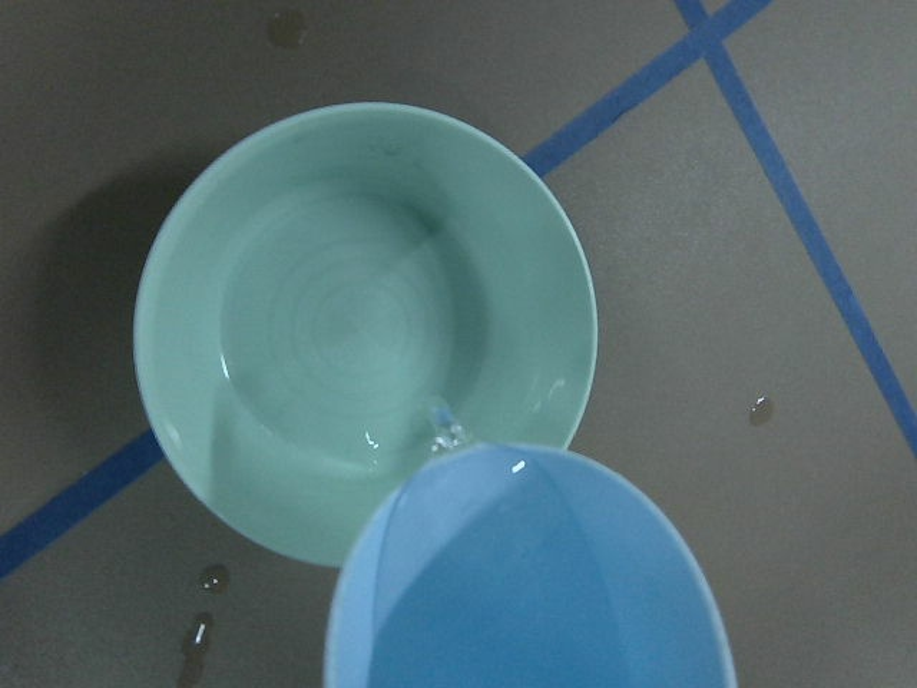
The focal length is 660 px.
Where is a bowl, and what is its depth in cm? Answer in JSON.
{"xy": [357, 323], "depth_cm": 20.8}
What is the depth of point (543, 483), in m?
0.17
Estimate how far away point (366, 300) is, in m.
0.21
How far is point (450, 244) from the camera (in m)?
0.21
